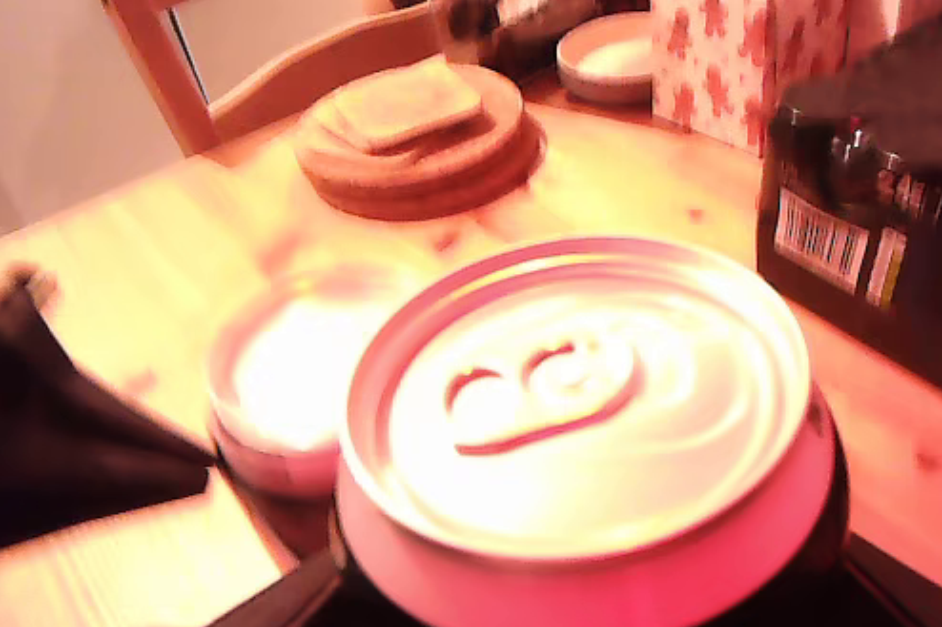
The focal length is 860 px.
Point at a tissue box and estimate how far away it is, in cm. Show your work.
Location: (738, 33)
Endpoints: (652, 40), (844, 51)
Size in the image = √((844 − 652)² + (51 − 40)²) = 192 px
Physical size ≈ 14.2 cm
Depth = focal length × physical size / size in the image = 860 × 14.2 / 192 = 63.6 cm
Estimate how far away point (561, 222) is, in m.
0.617
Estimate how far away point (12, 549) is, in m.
0.284
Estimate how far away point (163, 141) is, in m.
1.814
